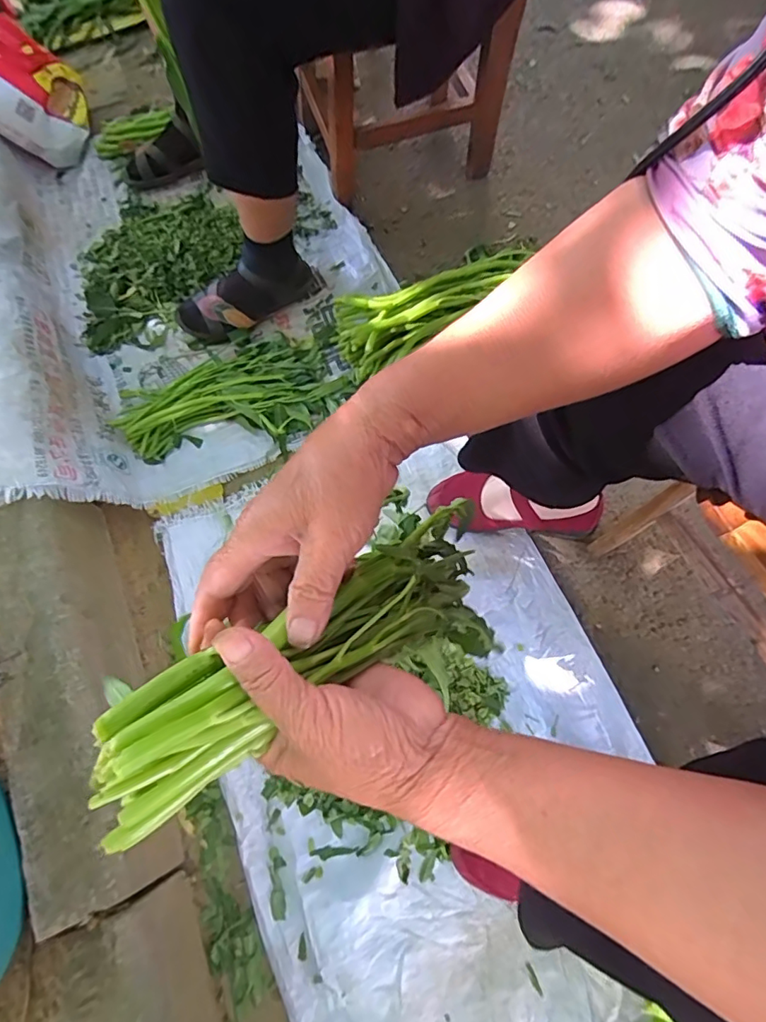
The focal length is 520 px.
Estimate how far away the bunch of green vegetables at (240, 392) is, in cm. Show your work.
Edges: (137, 456), (346, 374)
Actual span ≈ 35.8 cm
Span in the image = √((346 − 137)² + (456 − 374)²) = 225 px
Depth = focal length × actual span ÷ span in the image = 520 × 35.8 ÷ 225 = 82.7 cm
